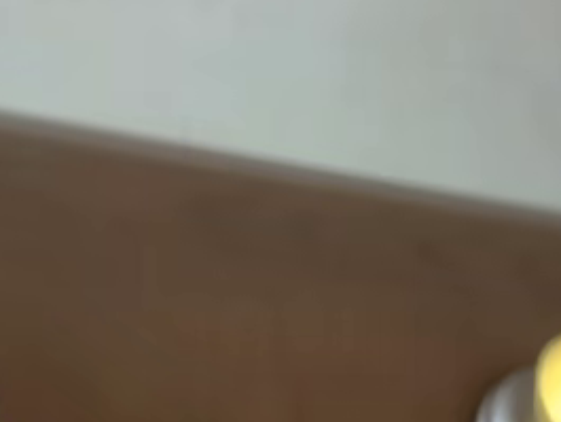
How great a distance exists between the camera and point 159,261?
51.3cm

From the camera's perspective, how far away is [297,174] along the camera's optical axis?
0.654 m

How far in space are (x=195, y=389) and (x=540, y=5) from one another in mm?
436

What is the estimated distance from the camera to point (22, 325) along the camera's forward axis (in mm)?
438

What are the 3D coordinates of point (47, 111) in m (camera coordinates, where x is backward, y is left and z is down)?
(-0.650, 0.217, -0.094)

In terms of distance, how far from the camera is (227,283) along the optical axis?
0.507 metres

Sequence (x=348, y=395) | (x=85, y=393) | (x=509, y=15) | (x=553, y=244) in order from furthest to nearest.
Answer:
(x=553, y=244) > (x=509, y=15) > (x=348, y=395) > (x=85, y=393)

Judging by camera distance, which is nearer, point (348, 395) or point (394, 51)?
point (348, 395)

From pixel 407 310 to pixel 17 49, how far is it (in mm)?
408

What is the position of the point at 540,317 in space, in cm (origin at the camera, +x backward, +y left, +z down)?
(-54.7, -20.8, 8.4)

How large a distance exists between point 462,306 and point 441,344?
5.2 cm

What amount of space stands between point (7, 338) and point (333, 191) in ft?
1.034

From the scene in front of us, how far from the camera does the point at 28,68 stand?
24.71 inches

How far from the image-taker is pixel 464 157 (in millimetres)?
673

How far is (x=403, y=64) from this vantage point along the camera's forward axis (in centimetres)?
62.0

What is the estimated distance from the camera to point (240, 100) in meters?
0.643

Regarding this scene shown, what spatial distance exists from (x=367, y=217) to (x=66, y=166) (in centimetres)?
26.3

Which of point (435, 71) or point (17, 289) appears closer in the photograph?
point (17, 289)

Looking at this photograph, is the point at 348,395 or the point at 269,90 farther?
the point at 269,90

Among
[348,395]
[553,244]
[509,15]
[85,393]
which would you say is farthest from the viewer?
[553,244]

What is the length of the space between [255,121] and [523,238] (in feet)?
0.908

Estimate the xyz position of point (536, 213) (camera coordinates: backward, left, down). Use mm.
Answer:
(-685, -259, 2)

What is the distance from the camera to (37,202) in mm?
542
